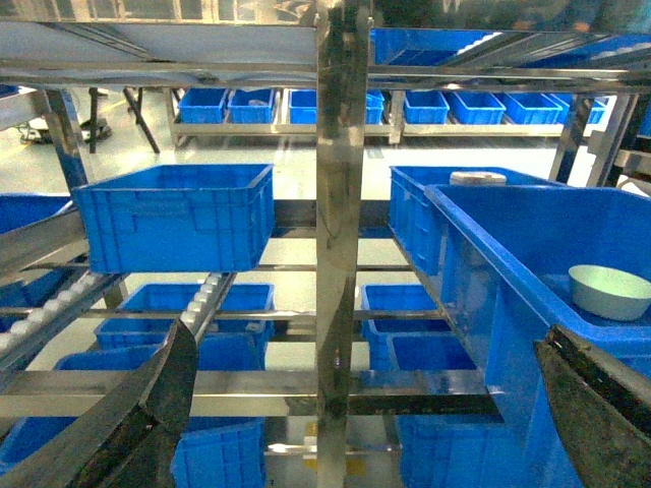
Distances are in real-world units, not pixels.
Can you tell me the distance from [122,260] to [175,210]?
0.146 m

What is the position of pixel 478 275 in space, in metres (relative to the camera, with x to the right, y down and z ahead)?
(0.168, 0.027, 0.488)

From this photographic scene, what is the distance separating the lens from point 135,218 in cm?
73.2

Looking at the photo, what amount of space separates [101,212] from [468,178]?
82.4 centimetres

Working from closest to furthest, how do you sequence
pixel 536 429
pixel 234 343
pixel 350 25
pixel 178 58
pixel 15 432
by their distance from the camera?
1. pixel 350 25
2. pixel 536 429
3. pixel 178 58
4. pixel 15 432
5. pixel 234 343

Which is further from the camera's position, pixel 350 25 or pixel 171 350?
pixel 350 25

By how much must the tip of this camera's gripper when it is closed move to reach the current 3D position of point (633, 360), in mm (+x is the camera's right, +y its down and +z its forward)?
(195, 52, 181)

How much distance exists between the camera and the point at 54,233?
0.991 metres

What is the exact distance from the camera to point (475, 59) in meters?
0.539

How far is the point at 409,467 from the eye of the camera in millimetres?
779

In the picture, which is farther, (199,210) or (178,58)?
(199,210)

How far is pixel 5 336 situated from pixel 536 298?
0.668 metres

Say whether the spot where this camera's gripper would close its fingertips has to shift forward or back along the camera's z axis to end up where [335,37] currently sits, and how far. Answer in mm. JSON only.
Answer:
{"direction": "forward", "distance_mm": 187}

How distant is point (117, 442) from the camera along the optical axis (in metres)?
0.072

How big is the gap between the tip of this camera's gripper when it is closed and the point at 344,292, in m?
0.302

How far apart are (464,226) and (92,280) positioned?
2.206 ft

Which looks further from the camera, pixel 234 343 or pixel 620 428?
pixel 234 343

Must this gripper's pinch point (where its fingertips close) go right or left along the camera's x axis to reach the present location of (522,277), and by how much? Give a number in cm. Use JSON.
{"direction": "right", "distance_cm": 15.4}

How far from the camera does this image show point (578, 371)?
82mm

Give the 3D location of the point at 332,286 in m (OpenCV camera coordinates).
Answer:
(-0.005, 0.033, 0.398)

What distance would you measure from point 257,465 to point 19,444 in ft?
1.322

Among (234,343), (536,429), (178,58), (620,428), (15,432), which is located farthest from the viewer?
(234,343)

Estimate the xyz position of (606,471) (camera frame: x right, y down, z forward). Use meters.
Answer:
(0.050, 0.040, 0.075)

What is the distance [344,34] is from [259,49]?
15.8 cm

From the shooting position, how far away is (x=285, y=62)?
51.0 cm

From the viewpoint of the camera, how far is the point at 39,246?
0.945 metres

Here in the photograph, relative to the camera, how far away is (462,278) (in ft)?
1.829
